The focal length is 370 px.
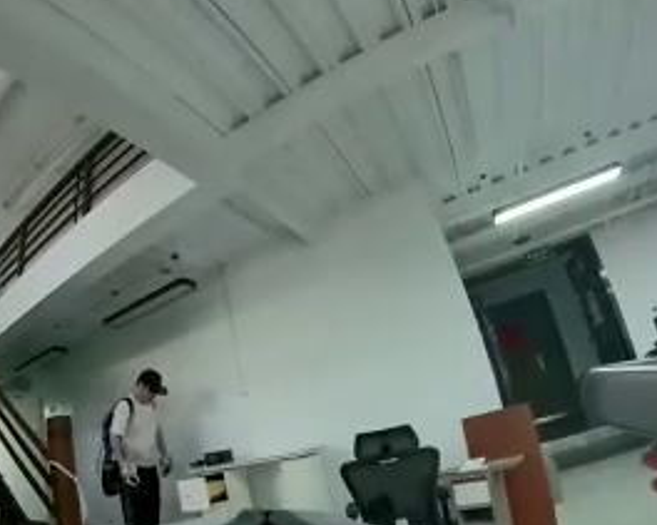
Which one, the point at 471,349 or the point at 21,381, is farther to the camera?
the point at 21,381

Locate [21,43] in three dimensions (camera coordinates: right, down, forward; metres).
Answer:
(-1.082, -0.884, 1.045)

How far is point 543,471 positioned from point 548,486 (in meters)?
0.100

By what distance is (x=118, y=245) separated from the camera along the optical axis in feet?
7.698

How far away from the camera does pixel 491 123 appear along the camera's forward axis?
2692 mm

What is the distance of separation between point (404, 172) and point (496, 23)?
140.4 centimetres

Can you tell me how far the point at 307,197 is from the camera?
295.1 cm

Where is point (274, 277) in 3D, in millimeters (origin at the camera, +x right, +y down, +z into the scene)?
(-457, 123, 3221)

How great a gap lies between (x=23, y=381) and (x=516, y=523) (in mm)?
5684

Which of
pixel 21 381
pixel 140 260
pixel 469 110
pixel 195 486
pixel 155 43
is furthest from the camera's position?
pixel 21 381

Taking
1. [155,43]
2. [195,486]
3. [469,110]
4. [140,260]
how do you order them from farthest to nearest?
[140,260] > [469,110] > [195,486] > [155,43]

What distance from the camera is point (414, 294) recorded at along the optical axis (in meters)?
2.781

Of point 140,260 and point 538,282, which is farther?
point 538,282

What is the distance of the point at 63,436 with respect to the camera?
2.131 meters

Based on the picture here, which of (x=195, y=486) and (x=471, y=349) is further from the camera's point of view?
(x=471, y=349)

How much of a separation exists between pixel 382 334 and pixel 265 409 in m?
1.122

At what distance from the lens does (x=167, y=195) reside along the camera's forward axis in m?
2.183

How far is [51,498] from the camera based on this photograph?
78.79 inches

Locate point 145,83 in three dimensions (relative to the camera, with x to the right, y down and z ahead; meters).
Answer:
(-0.823, -0.881, 1.594)

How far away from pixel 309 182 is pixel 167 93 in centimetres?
126.2

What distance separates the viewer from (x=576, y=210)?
4.129 metres

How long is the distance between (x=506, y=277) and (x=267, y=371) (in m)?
3.818

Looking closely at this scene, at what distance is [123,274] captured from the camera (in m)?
3.052
